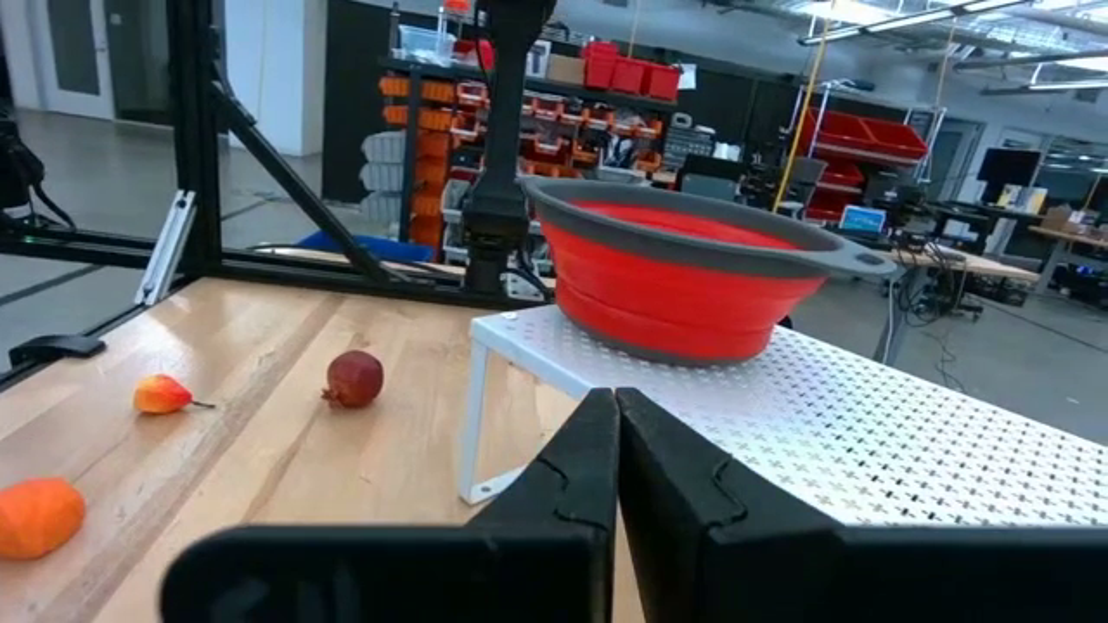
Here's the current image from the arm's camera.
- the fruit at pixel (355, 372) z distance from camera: 0.47 m
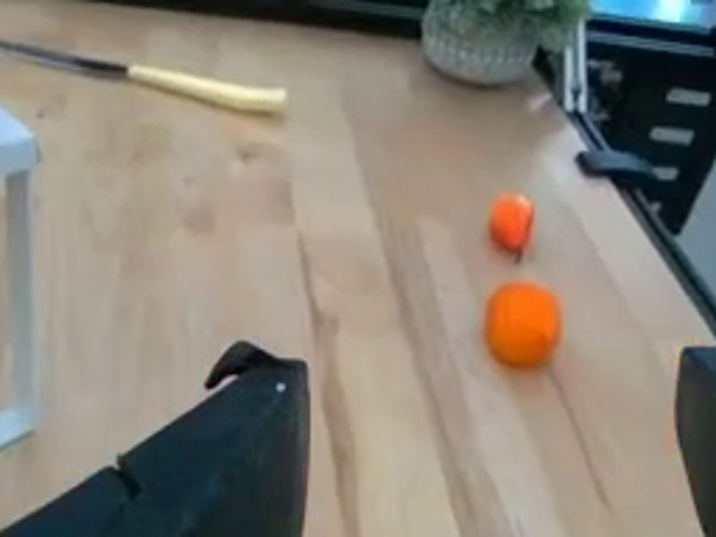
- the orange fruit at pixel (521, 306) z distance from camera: 0.45 m
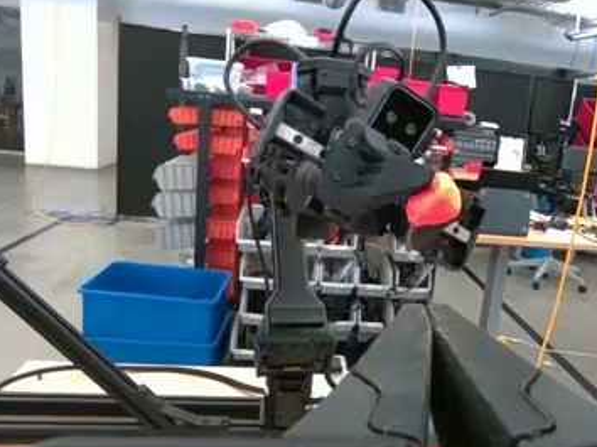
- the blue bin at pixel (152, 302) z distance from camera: 2.12 m
